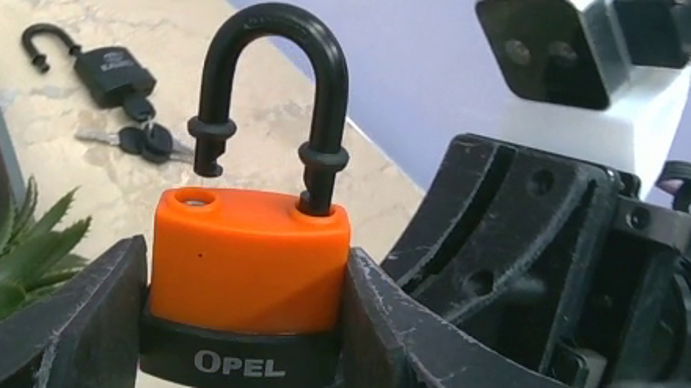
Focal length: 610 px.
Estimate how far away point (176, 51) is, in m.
0.625
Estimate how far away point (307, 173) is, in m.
0.129
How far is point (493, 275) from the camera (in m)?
0.163
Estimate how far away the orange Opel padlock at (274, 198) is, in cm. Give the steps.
Physical span ≈ 3.7 cm
Edges: (171, 188), (340, 205)
Apparent span = √((340 − 171)² + (205 − 188)²) = 170 px
Depth = focal length × physical span ÷ apparent span = 610 × 3.7 ÷ 170 = 13.3 cm
